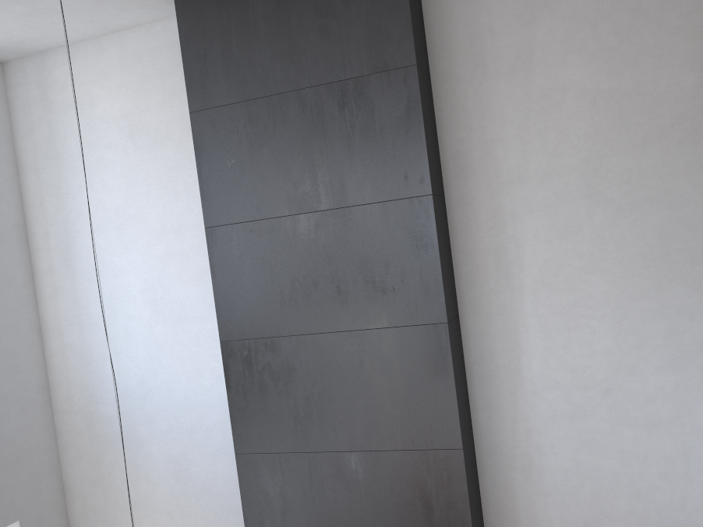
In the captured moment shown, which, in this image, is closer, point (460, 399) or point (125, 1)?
point (460, 399)

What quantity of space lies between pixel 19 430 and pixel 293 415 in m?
2.20

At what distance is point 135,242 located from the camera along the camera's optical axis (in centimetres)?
501

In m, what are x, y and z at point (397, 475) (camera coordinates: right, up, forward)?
(0.27, -1.26, 4.09)

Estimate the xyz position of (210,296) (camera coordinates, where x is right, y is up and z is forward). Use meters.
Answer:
(-0.98, -0.23, 4.83)

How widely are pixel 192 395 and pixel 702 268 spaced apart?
11.2 ft

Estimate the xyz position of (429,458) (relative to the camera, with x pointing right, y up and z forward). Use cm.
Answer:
(45, -114, 401)

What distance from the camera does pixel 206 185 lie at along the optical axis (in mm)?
4411

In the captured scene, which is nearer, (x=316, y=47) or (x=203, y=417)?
(x=316, y=47)

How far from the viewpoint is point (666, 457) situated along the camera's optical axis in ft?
12.6

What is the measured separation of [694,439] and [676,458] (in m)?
0.15

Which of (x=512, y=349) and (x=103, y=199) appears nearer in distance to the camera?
(x=512, y=349)

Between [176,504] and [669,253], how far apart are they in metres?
3.75

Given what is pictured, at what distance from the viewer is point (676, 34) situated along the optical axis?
3716mm

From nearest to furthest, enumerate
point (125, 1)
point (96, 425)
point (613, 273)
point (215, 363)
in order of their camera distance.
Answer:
1. point (613, 273)
2. point (125, 1)
3. point (215, 363)
4. point (96, 425)

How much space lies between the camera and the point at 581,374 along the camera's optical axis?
399 centimetres

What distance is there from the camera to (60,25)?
470cm

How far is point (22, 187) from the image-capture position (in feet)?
17.5

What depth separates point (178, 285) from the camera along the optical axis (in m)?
4.91

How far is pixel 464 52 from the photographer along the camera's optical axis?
4.12 m

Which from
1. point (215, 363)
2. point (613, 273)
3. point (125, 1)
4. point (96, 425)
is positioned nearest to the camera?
point (613, 273)

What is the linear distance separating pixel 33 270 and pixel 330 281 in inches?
102

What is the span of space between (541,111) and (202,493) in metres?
3.46
